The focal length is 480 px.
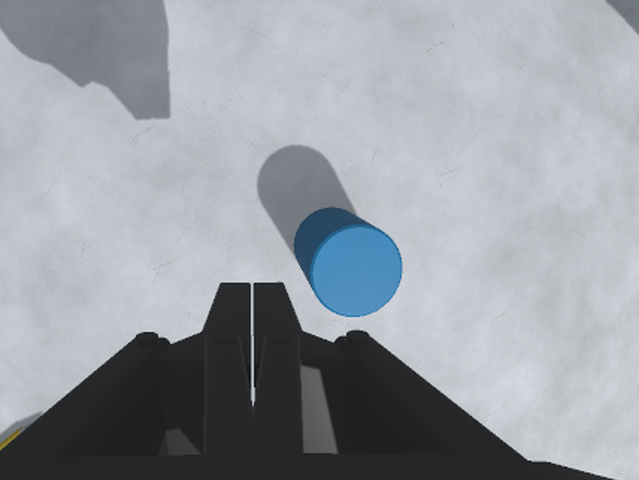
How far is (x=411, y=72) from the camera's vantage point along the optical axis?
0.270m

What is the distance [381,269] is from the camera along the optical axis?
220mm

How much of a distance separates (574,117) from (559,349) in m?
0.166

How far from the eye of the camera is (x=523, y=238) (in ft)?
0.992

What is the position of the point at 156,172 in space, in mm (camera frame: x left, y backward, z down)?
(90, -256, -38)

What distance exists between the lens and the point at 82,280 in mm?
259

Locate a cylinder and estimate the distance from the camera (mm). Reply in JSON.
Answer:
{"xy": [347, 262], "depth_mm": 216}

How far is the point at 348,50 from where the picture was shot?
261 millimetres

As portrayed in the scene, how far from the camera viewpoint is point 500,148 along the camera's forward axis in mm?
288

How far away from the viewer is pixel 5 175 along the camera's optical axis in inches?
9.42

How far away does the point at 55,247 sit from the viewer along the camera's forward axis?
253 mm

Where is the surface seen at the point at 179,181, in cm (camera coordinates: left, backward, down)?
(7.7, -25.9, -3.3)

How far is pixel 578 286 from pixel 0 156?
0.393 metres
